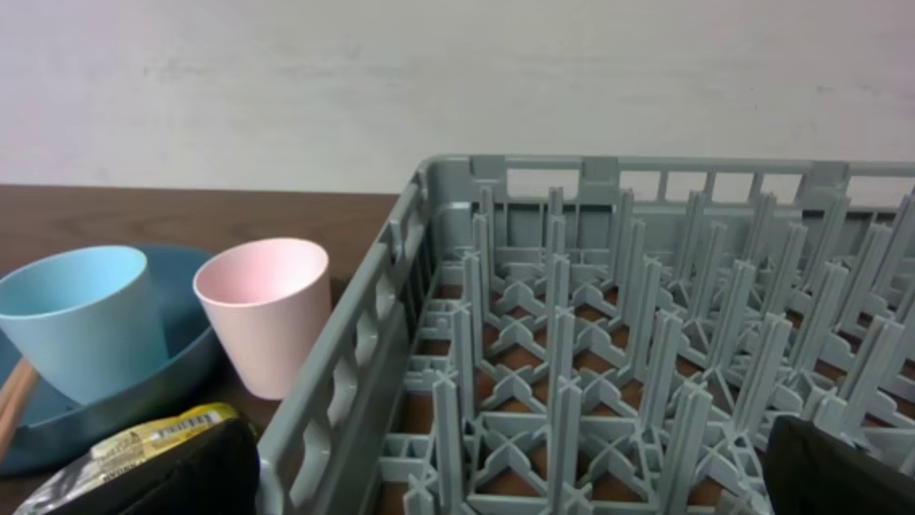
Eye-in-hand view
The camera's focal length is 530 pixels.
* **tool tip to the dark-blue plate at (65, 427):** 0.278 metres
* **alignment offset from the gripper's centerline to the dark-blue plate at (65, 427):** left: 0.220 metres, then down: 0.109 metres
